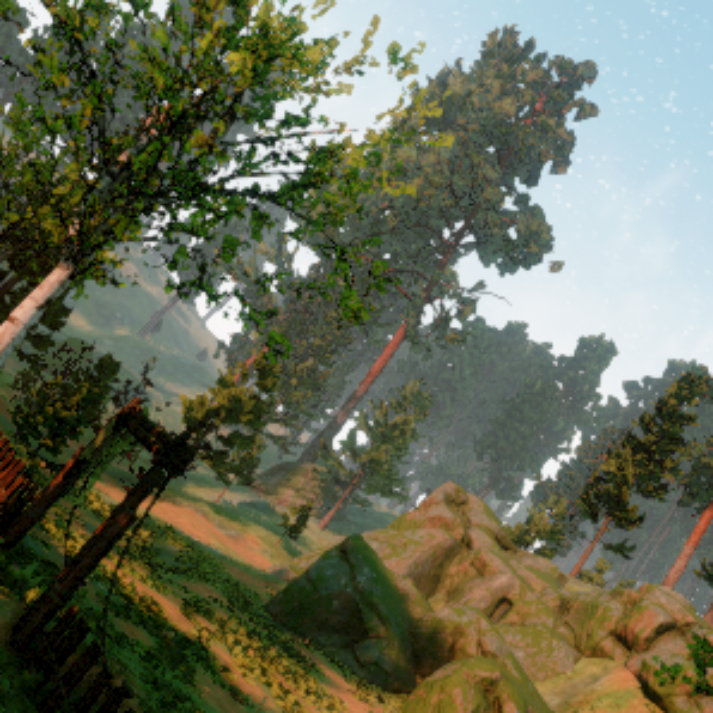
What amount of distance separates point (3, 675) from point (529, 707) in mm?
25749

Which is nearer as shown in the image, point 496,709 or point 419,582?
point 496,709

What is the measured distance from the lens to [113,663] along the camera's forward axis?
13085 mm

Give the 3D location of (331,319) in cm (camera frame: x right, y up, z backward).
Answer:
(-287, 381, -7902)

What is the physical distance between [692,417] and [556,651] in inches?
822

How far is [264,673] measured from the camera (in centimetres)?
2189

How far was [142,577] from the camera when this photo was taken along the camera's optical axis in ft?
75.3

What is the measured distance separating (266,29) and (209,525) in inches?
1403

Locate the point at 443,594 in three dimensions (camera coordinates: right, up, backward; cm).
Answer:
(497, -1401, -4543)

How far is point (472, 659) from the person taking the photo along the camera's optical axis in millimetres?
30697

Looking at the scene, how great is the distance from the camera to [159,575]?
2835 centimetres

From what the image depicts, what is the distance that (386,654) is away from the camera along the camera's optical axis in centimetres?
3206

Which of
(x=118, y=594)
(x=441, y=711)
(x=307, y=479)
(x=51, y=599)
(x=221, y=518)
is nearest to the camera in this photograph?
(x=51, y=599)

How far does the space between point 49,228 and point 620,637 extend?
35.0m

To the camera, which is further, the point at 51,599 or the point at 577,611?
the point at 577,611

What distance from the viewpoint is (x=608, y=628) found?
3960cm

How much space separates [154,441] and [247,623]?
687 inches

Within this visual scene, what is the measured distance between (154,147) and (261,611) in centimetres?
2127

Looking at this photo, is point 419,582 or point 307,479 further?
point 307,479

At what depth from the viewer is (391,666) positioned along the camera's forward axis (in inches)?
1254

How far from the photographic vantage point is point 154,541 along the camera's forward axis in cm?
3397

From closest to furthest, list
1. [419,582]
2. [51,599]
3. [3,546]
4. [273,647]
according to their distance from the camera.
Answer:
[51,599], [3,546], [273,647], [419,582]

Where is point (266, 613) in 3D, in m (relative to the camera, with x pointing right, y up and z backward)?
(-3.95, -11.03, -32.67)
